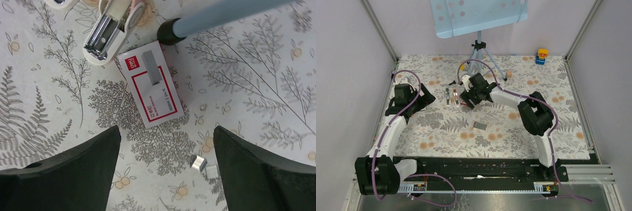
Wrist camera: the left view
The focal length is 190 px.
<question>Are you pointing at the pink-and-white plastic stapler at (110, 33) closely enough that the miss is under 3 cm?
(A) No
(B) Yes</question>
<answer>A</answer>
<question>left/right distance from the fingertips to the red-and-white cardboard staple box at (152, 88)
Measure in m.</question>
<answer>Left 0.012 m.</answer>
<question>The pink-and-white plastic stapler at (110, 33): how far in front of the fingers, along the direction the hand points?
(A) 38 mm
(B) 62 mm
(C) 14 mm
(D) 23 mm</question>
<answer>B</answer>
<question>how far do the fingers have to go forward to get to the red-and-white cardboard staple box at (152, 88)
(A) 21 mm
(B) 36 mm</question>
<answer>B</answer>
